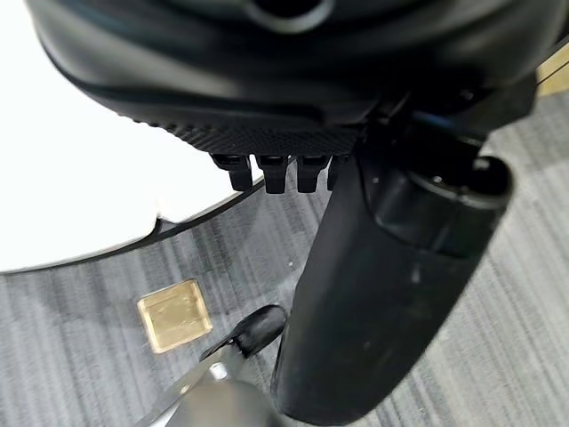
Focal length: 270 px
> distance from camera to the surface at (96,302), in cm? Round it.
58 cm
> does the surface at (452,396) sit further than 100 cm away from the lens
no
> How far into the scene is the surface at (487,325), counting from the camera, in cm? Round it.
64 cm
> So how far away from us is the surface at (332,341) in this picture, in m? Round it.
0.07 m
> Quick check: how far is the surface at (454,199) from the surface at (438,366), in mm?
718 mm
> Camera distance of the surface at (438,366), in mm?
612 mm
